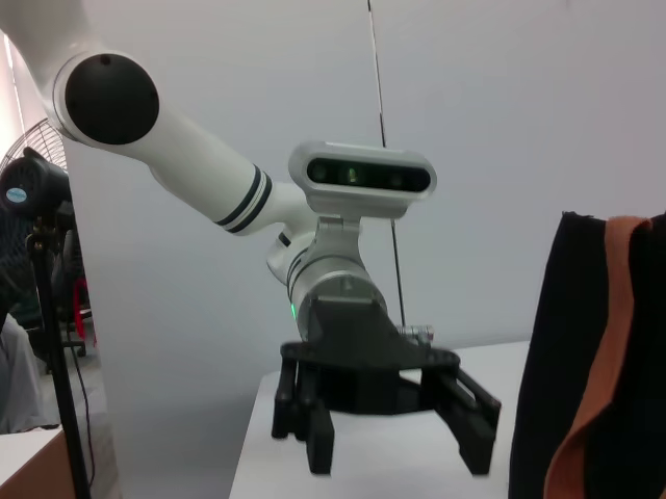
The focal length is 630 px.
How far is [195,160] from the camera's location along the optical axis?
47.4 cm

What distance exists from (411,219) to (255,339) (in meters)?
0.256

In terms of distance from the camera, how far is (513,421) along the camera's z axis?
57.7 centimetres

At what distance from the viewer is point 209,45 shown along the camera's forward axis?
771mm

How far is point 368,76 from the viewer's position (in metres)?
0.789

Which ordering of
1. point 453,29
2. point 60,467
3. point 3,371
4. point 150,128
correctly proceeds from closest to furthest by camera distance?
point 150,128
point 453,29
point 60,467
point 3,371

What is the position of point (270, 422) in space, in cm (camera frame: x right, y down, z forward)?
(-6.9, 17.1, 62.8)

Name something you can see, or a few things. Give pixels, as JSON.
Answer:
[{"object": "bag", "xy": [604, 363]}]

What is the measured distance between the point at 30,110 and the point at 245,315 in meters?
3.644

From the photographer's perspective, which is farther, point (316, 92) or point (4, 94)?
point (4, 94)

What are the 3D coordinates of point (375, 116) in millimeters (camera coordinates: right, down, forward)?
(45, -170, 797)

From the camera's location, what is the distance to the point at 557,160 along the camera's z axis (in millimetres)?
818

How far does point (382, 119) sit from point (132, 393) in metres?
0.474

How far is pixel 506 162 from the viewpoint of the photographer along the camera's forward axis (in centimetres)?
81.5

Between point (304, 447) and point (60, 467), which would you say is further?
point (60, 467)

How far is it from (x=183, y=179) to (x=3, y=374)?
2342 millimetres

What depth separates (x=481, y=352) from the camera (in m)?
0.790

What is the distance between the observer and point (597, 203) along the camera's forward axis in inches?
32.55
